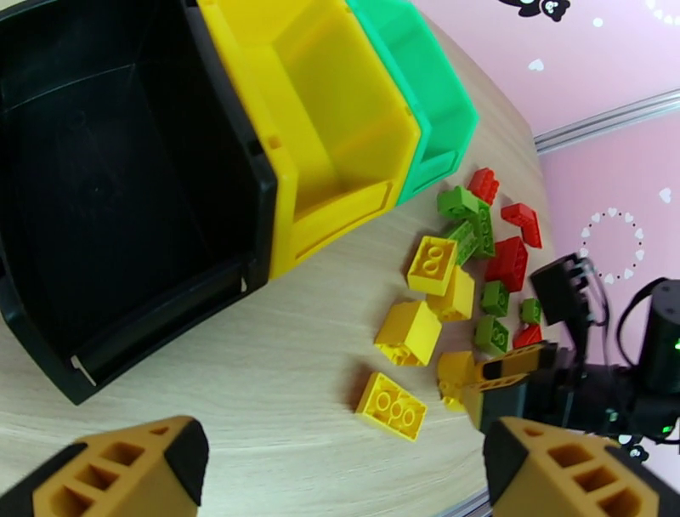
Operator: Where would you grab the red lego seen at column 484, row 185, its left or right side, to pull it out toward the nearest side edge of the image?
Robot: right
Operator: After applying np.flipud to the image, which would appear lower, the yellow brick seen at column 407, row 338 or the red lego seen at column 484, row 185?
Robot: the red lego
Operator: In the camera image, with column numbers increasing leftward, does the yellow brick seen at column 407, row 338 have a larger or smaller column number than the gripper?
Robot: smaller
